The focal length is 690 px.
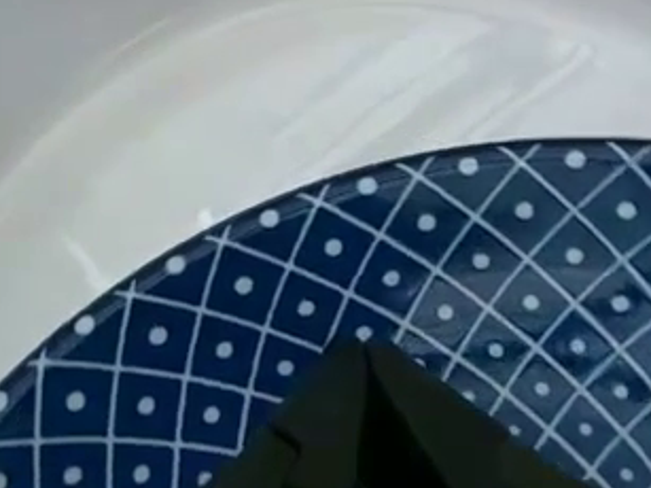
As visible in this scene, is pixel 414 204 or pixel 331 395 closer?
pixel 331 395

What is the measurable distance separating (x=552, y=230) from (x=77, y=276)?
7.4cm

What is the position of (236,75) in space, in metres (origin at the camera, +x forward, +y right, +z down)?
(0.113, -0.015, -0.028)

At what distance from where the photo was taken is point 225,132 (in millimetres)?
111

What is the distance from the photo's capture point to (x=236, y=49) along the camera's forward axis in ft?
0.38

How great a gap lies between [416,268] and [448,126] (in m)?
0.02

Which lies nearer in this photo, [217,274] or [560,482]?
[560,482]

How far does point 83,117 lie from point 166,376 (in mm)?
45

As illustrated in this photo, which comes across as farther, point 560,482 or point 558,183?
point 558,183

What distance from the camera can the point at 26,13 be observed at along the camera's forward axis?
0.11 metres

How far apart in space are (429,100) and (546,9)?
0.086ft

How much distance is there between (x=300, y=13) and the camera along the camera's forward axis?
0.12m

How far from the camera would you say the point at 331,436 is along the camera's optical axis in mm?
73

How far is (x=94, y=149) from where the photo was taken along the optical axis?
0.365 ft

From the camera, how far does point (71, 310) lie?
10.6 centimetres

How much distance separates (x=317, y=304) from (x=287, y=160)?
24mm

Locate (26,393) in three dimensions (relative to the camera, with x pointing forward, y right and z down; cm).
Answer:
(9.9, -4.5, 2.2)

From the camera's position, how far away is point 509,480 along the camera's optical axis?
6.4 cm

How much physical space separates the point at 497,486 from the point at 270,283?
0.05 m

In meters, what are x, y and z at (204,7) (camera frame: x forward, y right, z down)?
(0.114, -0.020, -0.039)

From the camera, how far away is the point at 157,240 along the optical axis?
10.8cm
